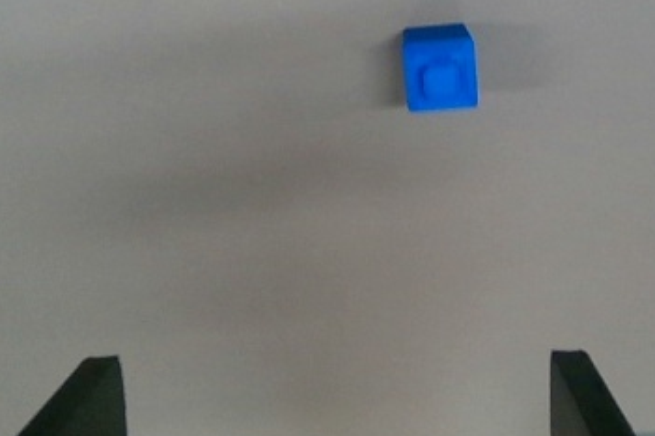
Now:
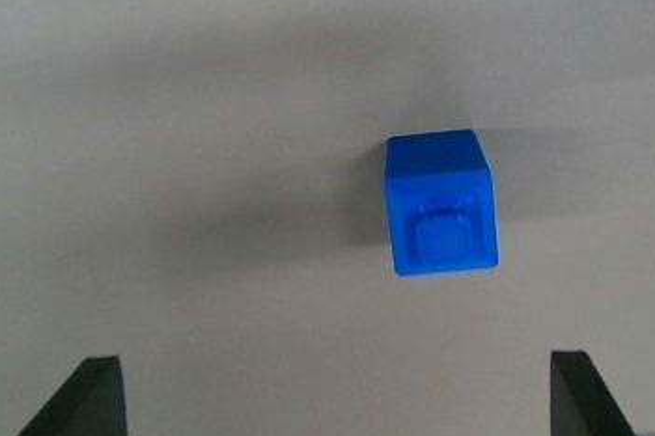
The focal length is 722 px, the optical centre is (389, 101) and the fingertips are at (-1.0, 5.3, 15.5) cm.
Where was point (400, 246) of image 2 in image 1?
[412, 88]
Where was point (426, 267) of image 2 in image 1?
[430, 104]
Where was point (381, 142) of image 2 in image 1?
[398, 32]
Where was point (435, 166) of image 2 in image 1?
[437, 36]
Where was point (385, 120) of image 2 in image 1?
[401, 15]
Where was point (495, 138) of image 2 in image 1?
[480, 30]
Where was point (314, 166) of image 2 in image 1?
[349, 51]
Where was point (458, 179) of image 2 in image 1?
[452, 44]
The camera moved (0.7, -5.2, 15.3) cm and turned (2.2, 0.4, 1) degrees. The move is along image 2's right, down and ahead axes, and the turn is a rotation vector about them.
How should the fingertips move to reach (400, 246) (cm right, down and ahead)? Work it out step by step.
Same point in image 1: (412, 88)
Lens distortion: small
With the camera's turn undone = (412, 88) rotated by (-2.2, -0.4, -1) degrees = (407, 115)
Disparity in y = 115 - 246 = -131 px
Pixels from centre = 115 - 101 = 14 px
Depth = (focal length · move down - pixels from centre · move ahead) / disparity = (722 · (-5.2) - 14 · 15.3) / (-131) = (-3754.4 - 214.2) / (-131) = -3968.6 / (-131) = 30.3 cm
Right of the camera = (x - centre x) · depth / focal length = (400 - 389) · 30.3 / 722 = 0.5 cm
Down from the camera = (y - centre y) · depth / focal length = (246 - 101) · 30.3 / 722 = 6.1 cm
From the fingertips = (right, down, depth) - fingertips = (0.5, 6.1, 30.3) - (-1.0, 5.3, 15.5) = (1.5, 0.8, 14.8) cm
Between the fingers? no
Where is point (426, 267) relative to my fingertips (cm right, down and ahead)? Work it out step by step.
Same point in image 1: (430, 104)
Lens distortion: small
With the camera's turn undone = (430, 104) rotated by (-2.2, -0.4, -1) degrees = (425, 131)
Disparity in y = 131 - 267 = -136 px
Pixels from centre = 131 - 101 = 30 px
Depth = (focal length · move down - pixels from centre · move ahead) / disparity = (722 · (-5.2) - 30 · 15.3) / (-136) = (-3754.4 - 459) / (-136) = -4213.4 / (-136) = 31.0 cm
Right of the camera = (x - centre x) · depth / focal length = (426 - 389) · 31.0 / 722 = 1.6 cm
Down from the camera = (y - centre y) · depth / focal length = (267 - 101) · 31.0 / 722 = 7.1 cm
From the fingertips = (right, down, depth) - fingertips = (1.6, 7.1, 31.0) - (-1.0, 5.3, 15.5) = (2.6, 1.8, 15.5) cm
Between the fingers? no
